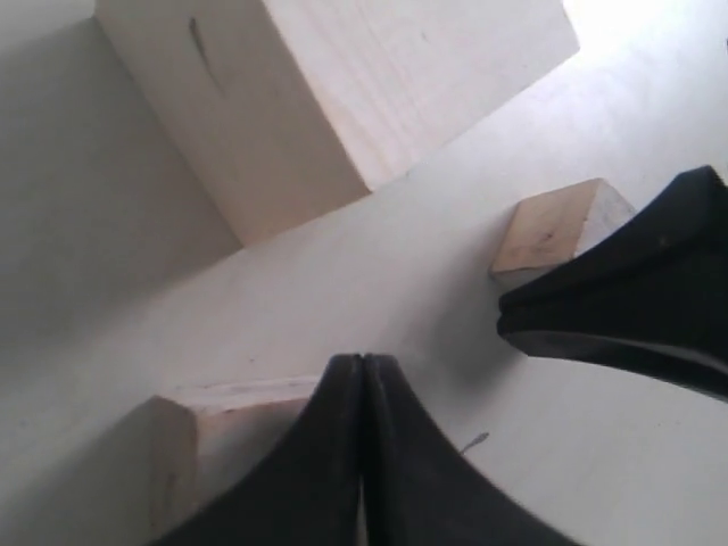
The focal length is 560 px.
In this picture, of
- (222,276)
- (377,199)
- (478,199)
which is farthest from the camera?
(478,199)

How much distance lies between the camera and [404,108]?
11.3 cm

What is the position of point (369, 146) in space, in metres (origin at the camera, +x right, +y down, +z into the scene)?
(0.001, -0.020, 0.108)

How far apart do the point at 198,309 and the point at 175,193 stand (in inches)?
1.37

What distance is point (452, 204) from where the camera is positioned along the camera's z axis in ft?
0.718

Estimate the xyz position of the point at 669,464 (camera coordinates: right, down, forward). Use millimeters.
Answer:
(142, 100, 261)

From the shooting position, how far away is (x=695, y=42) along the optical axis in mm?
328

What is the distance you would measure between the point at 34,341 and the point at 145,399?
31mm

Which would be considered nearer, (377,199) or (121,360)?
(121,360)

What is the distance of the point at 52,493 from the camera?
0.459ft

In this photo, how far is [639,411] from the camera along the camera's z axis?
0.257 metres

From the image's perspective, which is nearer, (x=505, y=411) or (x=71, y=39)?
(x=71, y=39)

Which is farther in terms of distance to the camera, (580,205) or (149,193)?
(580,205)

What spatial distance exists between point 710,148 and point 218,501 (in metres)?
0.342

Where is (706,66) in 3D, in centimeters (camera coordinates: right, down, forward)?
(20.2, -10.6, 33.1)

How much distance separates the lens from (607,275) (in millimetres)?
162

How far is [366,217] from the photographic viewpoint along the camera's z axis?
19.8cm

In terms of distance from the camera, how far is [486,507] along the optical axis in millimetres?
66

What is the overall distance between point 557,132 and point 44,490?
9.17 inches

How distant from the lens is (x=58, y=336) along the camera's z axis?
5.73 inches

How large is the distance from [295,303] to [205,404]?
0.058 meters

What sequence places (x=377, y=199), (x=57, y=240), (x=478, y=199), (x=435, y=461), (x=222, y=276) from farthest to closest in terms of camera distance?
(x=478, y=199), (x=377, y=199), (x=222, y=276), (x=57, y=240), (x=435, y=461)

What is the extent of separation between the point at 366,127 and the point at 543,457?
17.2cm
